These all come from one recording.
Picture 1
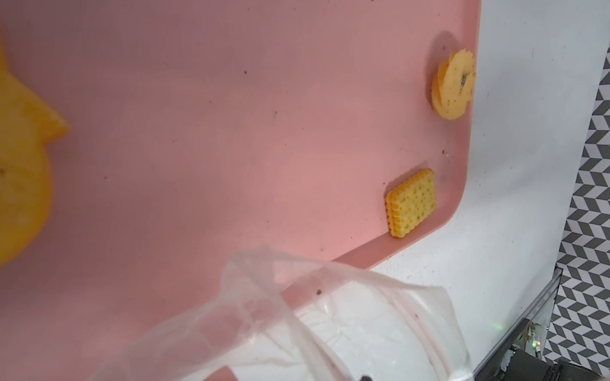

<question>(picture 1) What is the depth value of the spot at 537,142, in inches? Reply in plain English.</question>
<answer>The distance between the lens and the spot at 537,142 is 14 inches.</answer>
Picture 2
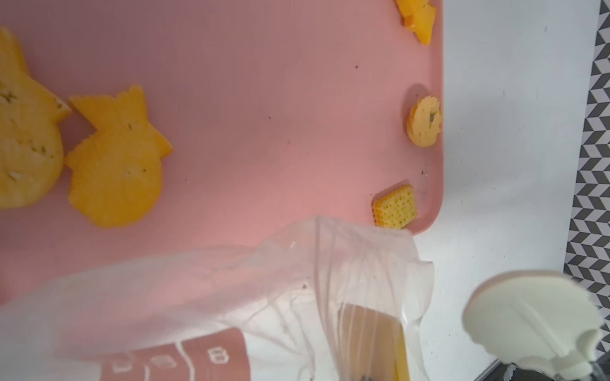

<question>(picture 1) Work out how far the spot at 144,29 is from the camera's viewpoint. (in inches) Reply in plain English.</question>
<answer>The spot at 144,29 appears at a camera distance of 4 inches.</answer>
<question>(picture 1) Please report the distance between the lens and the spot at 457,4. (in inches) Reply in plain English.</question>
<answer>The distance between the lens and the spot at 457,4 is 8 inches.</answer>
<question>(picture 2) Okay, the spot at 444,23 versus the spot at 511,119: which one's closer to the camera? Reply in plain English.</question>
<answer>Comparing the spot at 444,23 and the spot at 511,119, the smaller distance from the camera belongs to the spot at 444,23.</answer>
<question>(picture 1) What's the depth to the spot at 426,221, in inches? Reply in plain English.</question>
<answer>The spot at 426,221 lies at roughly 8 inches from the camera.</answer>
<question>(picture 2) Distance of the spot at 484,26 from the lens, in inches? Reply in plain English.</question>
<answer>In camera coordinates, the spot at 484,26 has a depth of 13 inches.</answer>
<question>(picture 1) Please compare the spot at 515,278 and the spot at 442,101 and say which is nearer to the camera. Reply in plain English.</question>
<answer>Depth-wise, of the spot at 515,278 and the spot at 442,101, the nearer is the spot at 442,101.</answer>
